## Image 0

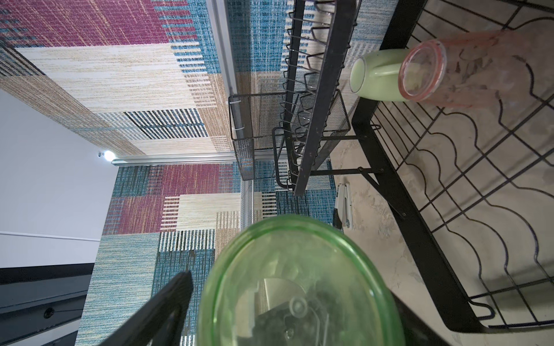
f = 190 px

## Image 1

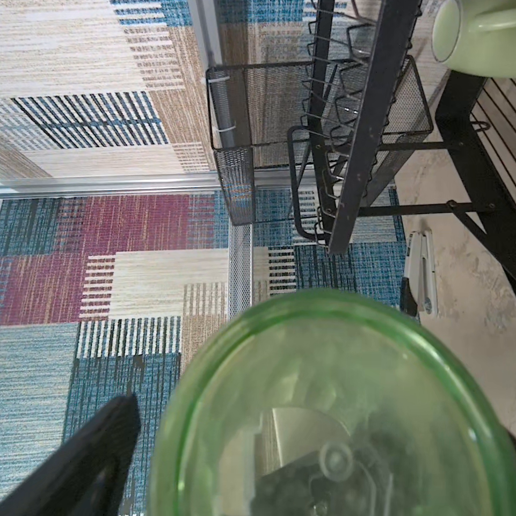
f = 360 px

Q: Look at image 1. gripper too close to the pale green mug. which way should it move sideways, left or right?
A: Left.
